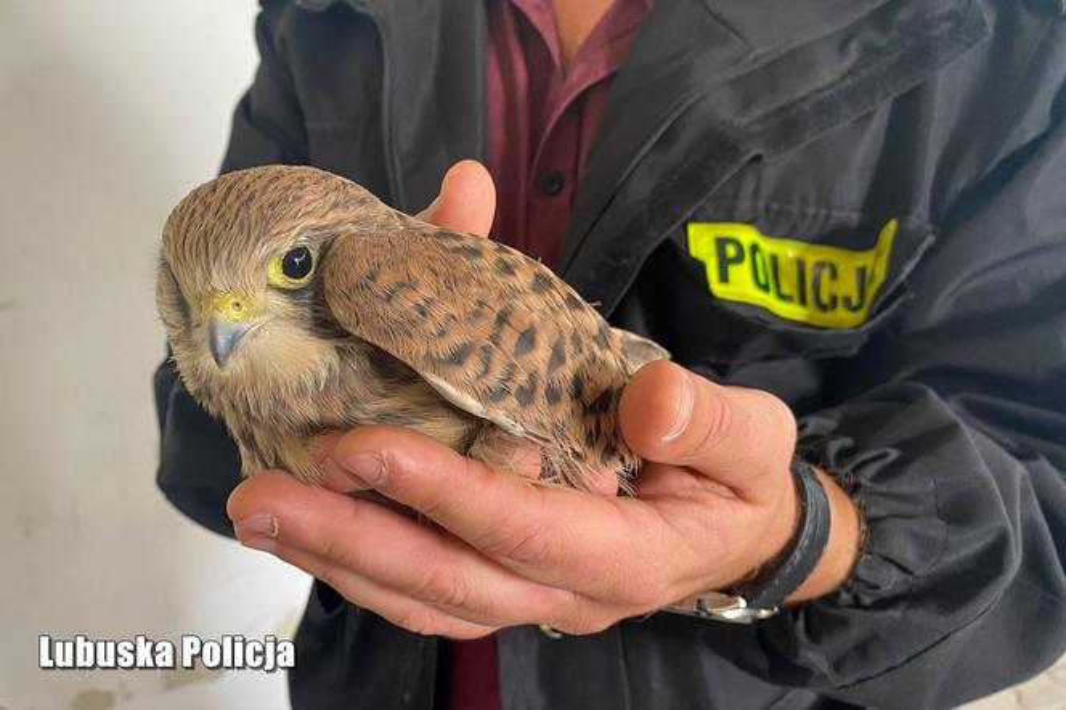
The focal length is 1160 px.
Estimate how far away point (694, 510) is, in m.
0.324
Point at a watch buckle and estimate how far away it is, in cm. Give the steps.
Location: (720, 607)
Edges: (665, 607), (776, 612)
Apparent size = sqrt((776 - 665)^2 + (612 - 607)^2) = 111 px
True size: about 3.5 cm
Depth = focal length * true size / apparent size = 1160 * 3.5 / 111 = 36.6 cm
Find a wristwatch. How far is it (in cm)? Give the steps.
Location: (779, 572)
Edges: (721, 620), (827, 497)
Apparent size = sqrt((827 - 721)^2 + (620 - 497)^2) = 162 px
True size: about 4.9 cm
Depth = focal length * true size / apparent size = 1160 * 4.9 / 162 = 35.1 cm
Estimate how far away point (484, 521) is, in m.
0.288
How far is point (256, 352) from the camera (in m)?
0.314
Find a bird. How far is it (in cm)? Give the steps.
Location: (382, 330)
Edges: (161, 262), (614, 402)
Apparent size = sqrt((614 - 161)^2 + (402 - 262)^2) = 474 px
True size: about 12.8 cm
Depth = focal length * true size / apparent size = 1160 * 12.8 / 474 = 31.3 cm
